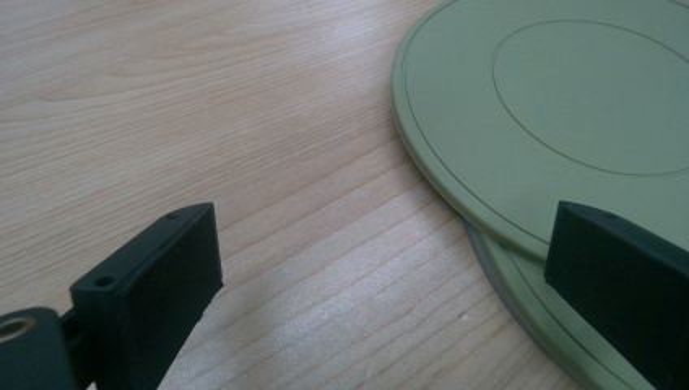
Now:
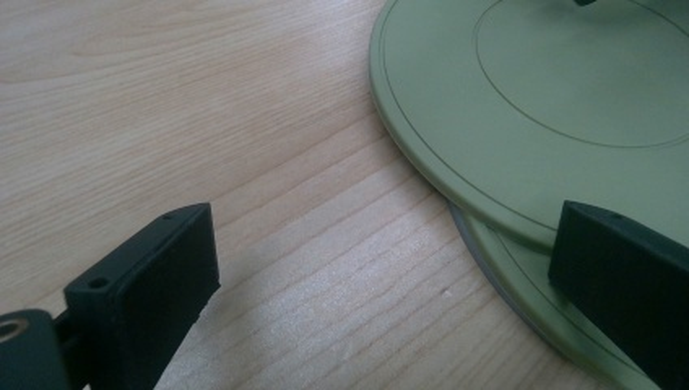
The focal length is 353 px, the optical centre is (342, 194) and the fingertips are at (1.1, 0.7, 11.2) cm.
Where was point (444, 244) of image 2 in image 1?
[462, 269]
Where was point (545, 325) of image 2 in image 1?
[554, 346]
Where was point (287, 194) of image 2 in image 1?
[312, 215]
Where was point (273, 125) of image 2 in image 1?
[299, 148]
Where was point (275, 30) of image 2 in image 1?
[301, 55]
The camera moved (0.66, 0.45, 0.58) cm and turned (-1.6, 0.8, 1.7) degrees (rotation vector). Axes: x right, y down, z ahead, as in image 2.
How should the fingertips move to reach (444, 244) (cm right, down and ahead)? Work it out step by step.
Match in image 1: (462, 269)
Lens distortion: small
With the camera's turn undone = (462, 269) rotated by (1.6, -0.8, -1.7) degrees = (458, 255)
Parallax in x = 458 - 444 = 14 px
Pixels from centre = 458 - 342 = 116 px
Depth = (focal length × move right - pixels from centre × move ahead) / parallax = (353 × 0.66 - 116 × 0.58) / 14 = (232.98 - 67.28) / 14 = 165.7 / 14 = 11.8 cm
Right of the camera = (x - centre x) × depth / focal length = (444 - 342) × 11.8 / 353 = 3.4 cm
Down from the camera = (y - centre y) × depth / focal length = (244 - 194) × 11.8 / 353 = 1.7 cm
From the fingertips = (right, down, depth) - fingertips = (3.4, 1.7, 11.8) - (1.1, 0.7, 11.2) = (2.3, 1.0, 0.6) cm
Would the fingertips close on that exact spot? maybe
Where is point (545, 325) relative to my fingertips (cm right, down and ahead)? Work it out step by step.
Match in image 1: (554, 346)
Lens distortion: small, but the shift is too small to rely on once the turn is undone
Estimated depth ≈ 8.8 cm
Right of the camera = (x - centre x) × depth / focal length = (545 - 342) × 8.8 / 353 = 5.1 cm
Down from the camera = (y - centre y) × depth / focal length = (325 - 194) × 8.8 / 353 = 3.3 cm
From the fingertips = (right, down, depth) - fingertips = (5.1, 3.3, 8.8) - (1.1, 0.7, 11.2) = (4.0, 2.6, -2.4) cm
Would the fingertips close on that exact spot? maybe
